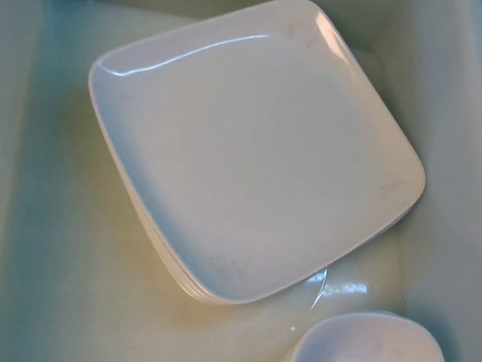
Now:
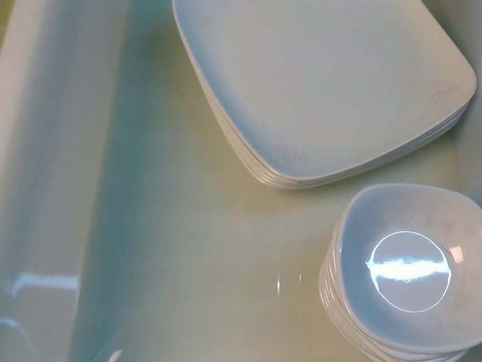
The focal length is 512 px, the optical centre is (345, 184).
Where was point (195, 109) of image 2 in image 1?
[112, 199]
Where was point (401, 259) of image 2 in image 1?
out of view
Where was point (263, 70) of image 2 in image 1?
[195, 163]
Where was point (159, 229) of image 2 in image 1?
[67, 354]
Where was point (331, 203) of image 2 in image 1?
[269, 308]
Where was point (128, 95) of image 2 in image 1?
[28, 183]
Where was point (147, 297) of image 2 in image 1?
out of view
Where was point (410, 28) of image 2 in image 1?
[358, 112]
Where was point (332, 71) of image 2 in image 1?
[274, 162]
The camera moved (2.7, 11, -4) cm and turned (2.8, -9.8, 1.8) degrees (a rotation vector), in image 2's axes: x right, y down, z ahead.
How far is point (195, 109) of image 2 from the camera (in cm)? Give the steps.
Match in image 1: (112, 199)
Lens distortion: small
With the camera's turn undone = (112, 199) rotated by (-2.8, 9.8, -1.8) degrees = (211, 228)
Disparity in y = 228 - 109 = 119 px
Pixels from centre = 228 - 184 = 44 px
Depth = (focal length · move down - pixels from centre · move ahead) / disparity = (512 · 11 - 44 · (-4)) / 119 = (5632 - (-176)) / 119 = 5808 / 119 = 48.8 cm
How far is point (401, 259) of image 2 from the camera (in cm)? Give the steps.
Match in image 1: out of view, so can't triangulate
Depth by eye ≈ 39.4 cm
